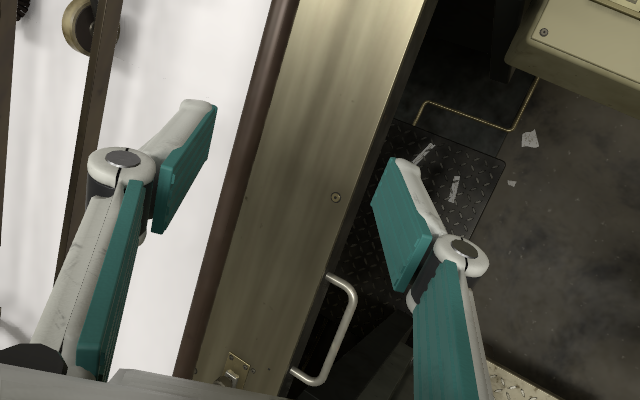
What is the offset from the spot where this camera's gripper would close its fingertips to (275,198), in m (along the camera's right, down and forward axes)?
(-0.027, 0.008, 0.185)

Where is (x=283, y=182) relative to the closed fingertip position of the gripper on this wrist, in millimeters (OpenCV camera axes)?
(-20, -4, 179)

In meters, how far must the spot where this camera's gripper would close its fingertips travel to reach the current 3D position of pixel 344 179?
0.159

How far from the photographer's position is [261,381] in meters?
0.394

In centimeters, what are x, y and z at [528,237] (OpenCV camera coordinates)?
(59.5, 10.7, 127.0)

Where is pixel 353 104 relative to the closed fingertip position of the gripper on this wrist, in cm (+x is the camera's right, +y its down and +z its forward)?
(3.3, -5.8, 14.4)

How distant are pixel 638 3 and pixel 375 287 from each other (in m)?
0.830

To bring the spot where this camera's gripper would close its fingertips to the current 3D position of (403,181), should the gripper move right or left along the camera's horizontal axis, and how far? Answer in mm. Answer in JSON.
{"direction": "right", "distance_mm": 40}

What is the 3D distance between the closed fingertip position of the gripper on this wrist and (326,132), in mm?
162

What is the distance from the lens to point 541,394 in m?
0.972

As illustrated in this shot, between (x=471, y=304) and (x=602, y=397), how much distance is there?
1361 millimetres

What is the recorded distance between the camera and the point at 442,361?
0.339 ft

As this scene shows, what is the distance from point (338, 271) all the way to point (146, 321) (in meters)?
0.729

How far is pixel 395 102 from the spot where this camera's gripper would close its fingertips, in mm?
178

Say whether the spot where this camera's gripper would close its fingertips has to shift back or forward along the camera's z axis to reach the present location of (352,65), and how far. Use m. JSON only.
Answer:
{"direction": "forward", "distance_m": 0.140}

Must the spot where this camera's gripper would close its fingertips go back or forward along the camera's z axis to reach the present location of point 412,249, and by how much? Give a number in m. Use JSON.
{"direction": "back", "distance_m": 0.030}

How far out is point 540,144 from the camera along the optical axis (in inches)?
50.42

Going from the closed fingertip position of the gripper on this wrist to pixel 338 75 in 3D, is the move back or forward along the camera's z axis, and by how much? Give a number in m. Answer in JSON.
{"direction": "forward", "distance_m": 0.145}

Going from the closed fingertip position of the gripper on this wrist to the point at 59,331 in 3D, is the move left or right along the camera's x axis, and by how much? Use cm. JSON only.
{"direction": "left", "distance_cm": 3.7}

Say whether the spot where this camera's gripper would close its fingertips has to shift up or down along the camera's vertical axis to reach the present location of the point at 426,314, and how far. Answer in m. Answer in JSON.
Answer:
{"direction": "down", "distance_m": 0.042}
